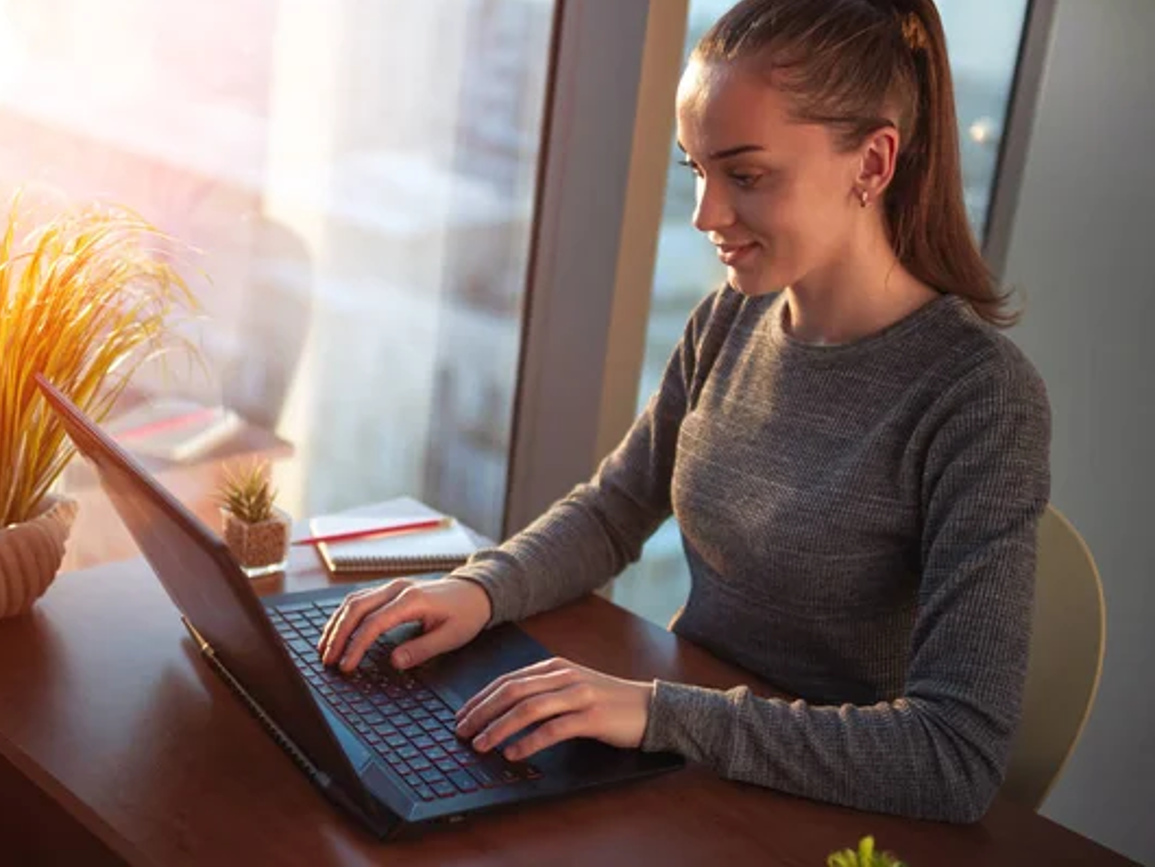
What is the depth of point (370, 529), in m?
1.79
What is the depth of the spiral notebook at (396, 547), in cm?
174.1
